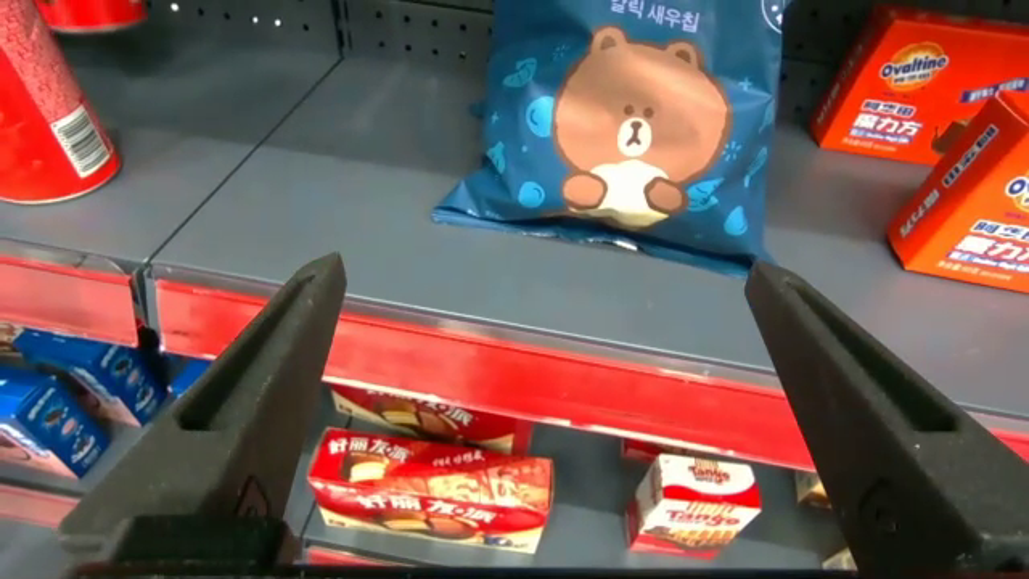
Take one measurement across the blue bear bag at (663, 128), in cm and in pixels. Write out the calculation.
Actual span ≈ 15.3 cm
Endpoints: (480, 112), (772, 138)
Span in pixels = √((772 − 480)² + (138 − 112)²) = 293 px
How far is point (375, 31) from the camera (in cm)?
46.7
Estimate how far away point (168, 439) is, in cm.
7.2
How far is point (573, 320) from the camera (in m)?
0.268
